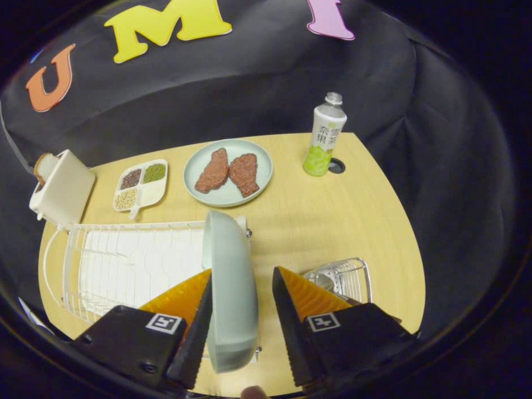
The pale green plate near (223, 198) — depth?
From the viewpoint of this photo, the pale green plate near (223, 198) is 38.2 cm away.
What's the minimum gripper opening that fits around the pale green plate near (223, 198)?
The true width of the pale green plate near (223, 198) is 20.9 cm.
